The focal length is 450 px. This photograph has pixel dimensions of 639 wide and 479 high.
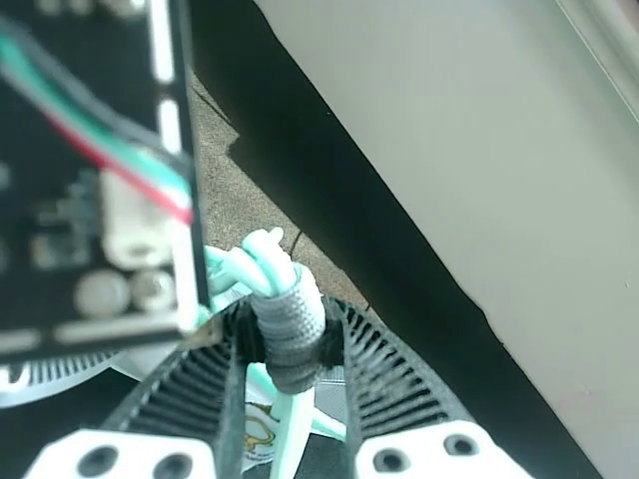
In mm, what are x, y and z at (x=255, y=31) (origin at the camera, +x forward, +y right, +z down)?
(496, -86, -229)

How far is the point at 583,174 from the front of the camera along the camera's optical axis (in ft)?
1.239

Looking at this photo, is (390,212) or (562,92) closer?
(562,92)

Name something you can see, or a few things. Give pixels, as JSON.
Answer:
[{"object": "white wall", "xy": [450, 121]}]

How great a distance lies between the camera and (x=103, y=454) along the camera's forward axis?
72mm

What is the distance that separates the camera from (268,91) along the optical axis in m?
0.478

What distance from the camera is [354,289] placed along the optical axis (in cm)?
44.7

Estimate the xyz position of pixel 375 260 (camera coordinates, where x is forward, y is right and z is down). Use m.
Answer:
(0.470, 0.044, 0.022)

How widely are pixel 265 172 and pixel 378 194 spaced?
0.439 feet

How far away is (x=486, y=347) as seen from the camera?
19.84 inches

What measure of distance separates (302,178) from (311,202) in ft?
0.089

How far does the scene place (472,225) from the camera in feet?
1.557

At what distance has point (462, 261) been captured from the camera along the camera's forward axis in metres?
0.507

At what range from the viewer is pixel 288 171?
0.456 metres

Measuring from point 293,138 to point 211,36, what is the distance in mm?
133

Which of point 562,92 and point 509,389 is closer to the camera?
point 562,92

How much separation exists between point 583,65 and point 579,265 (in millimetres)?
187
